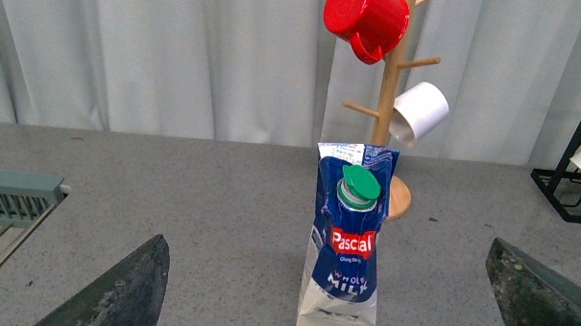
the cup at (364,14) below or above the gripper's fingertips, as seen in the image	Above.
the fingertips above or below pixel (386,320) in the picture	Above.
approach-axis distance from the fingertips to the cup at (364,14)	34.5 centimeters.
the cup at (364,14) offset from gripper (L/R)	Right by 6.7 centimeters.
